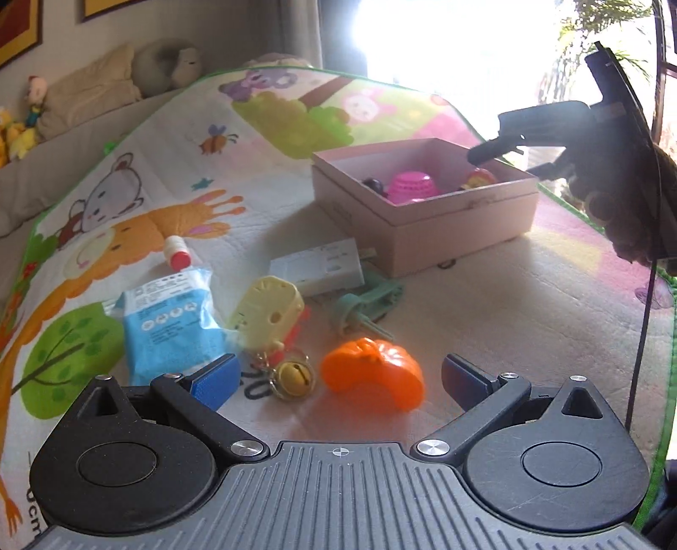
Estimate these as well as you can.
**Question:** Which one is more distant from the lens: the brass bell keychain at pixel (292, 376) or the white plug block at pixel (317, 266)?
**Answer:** The white plug block, by depth.

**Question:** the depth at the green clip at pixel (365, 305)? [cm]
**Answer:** Around 23.5cm.

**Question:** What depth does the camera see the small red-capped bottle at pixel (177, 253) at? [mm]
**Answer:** It's about 289mm away.

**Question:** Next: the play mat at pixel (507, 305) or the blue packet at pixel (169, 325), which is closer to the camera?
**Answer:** The nearer one is the blue packet.

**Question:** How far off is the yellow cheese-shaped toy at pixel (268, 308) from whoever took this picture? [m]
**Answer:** Roughly 0.211m from the viewpoint.

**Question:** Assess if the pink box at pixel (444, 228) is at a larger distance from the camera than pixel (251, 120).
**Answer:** No

